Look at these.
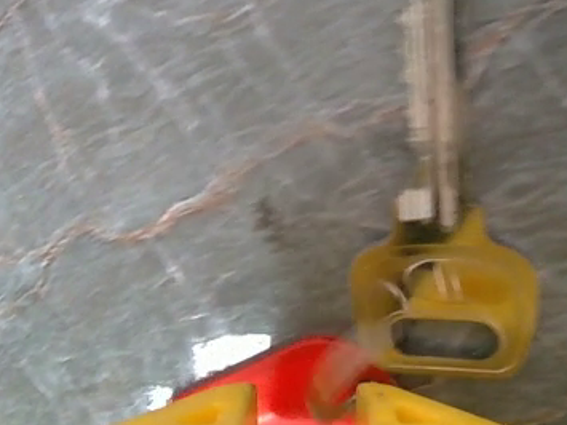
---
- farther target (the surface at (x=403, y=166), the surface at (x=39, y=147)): the surface at (x=39, y=147)
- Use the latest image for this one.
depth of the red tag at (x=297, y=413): 9.9 cm
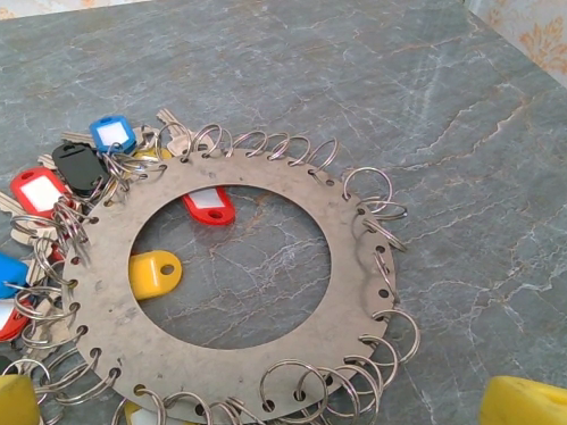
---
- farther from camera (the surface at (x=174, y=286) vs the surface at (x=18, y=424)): the surface at (x=174, y=286)
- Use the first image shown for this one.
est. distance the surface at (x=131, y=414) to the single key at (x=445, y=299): 6.4 cm
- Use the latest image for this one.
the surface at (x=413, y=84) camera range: 29.5 cm
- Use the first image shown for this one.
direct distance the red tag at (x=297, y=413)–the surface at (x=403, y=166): 4.3 cm
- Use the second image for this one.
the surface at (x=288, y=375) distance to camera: 15.9 cm
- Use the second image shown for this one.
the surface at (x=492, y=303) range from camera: 18.4 cm
